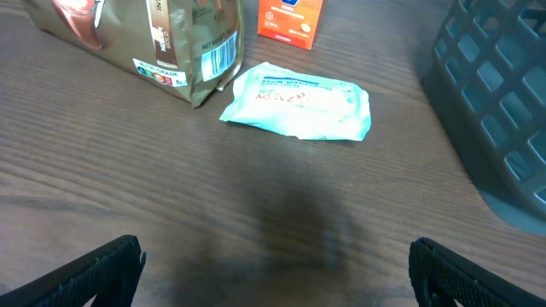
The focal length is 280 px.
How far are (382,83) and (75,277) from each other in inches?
12.34

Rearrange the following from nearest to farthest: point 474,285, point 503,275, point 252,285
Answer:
point 474,285
point 252,285
point 503,275

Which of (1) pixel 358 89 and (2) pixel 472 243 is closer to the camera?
(2) pixel 472 243

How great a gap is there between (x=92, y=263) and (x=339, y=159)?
0.659ft

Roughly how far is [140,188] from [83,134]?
0.075 metres

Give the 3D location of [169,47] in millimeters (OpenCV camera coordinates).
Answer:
(-79, -79, 204)

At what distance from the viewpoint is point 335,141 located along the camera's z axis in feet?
0.834

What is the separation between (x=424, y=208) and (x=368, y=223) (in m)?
0.053

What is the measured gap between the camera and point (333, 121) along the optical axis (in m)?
0.235

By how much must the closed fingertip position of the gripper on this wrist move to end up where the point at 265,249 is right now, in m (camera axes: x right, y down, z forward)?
(-0.006, 0.032, 0.097)

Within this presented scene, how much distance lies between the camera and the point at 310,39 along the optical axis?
1.037 ft

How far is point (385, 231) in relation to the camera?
209 mm

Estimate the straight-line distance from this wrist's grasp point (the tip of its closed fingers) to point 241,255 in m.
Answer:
0.102

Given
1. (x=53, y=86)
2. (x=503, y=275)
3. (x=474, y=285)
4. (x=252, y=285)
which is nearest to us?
(x=474, y=285)

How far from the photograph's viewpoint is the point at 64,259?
0.174 metres

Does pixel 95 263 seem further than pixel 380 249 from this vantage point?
No

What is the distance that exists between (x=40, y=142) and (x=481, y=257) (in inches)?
13.90

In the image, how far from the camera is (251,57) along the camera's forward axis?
1.007ft

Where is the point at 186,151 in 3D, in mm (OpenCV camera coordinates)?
(-74, -2, 230)

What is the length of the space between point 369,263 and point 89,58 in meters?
0.320

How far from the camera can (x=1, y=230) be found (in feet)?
0.589

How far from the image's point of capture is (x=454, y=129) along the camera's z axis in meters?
0.268

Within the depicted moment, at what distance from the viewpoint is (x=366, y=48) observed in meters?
0.343

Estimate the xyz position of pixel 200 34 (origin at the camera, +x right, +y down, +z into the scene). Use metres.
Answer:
(-0.055, -0.089, 0.205)

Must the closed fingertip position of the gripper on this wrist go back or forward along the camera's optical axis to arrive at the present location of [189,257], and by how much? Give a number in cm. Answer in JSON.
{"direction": "forward", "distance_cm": 8.9}

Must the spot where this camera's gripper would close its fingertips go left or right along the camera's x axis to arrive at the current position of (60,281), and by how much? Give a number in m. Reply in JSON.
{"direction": "left", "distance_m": 0.049}

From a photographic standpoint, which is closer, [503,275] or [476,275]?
[476,275]
